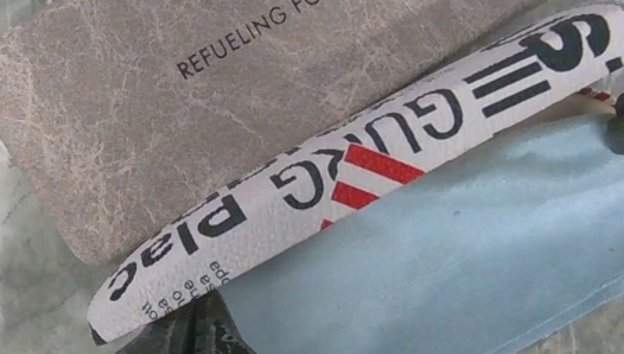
So how far away from us is the spot at pixel column 555, row 266 in this picture? (in cm) Answer: Somewhere near 17.8 cm.
Tell me how far into the scene the spot at pixel column 112, row 321 sits, measured from the camera. (in cm) Answer: Close to 11.6 cm.
What depth would a depth sensor at the camera report for the spot at pixel column 390, row 68? (in cm) Answer: Roughly 16.4 cm from the viewpoint.
which one is more distant the spot at pixel column 308, row 218 or the spot at pixel column 486, row 349 Answer: The spot at pixel column 486, row 349.
The spot at pixel column 223, row 102 — depth? (in cm) Answer: Roughly 15.6 cm.
